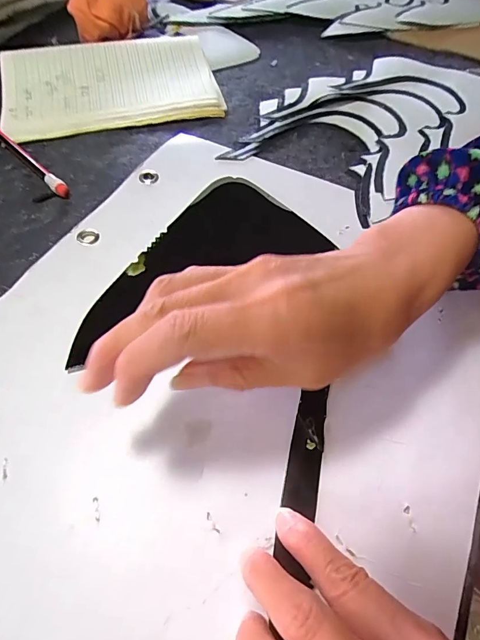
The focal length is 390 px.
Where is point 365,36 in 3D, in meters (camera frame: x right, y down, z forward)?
(0.161, -0.356, 0.511)

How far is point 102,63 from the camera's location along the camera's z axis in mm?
454

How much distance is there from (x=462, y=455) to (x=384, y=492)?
2.08 inches

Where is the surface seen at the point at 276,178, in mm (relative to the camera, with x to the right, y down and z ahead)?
(33, -122, 351)

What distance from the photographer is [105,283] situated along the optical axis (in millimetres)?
283

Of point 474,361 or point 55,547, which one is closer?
point 55,547

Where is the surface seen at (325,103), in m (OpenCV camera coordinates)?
(0.088, -0.217, 0.408)

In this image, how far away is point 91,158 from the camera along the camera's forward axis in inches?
14.66

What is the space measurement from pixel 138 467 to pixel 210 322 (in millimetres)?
108

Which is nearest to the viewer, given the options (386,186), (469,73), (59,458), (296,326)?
(296,326)

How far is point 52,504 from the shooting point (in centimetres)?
19.8

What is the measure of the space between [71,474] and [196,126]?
333 mm

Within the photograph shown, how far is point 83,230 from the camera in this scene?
1.022ft

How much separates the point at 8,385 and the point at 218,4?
22.86 inches

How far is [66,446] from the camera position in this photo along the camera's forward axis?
216 millimetres

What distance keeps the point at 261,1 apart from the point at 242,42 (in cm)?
10.6

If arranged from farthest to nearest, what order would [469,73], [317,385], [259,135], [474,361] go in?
[469,73] → [259,135] → [474,361] → [317,385]

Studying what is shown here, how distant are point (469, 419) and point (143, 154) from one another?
342 mm

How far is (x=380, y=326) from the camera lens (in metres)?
0.170

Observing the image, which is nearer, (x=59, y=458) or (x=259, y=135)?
(x=59, y=458)

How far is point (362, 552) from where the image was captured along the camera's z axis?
0.593 ft

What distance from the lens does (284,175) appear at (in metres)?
0.355

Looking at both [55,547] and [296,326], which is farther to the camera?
[55,547]
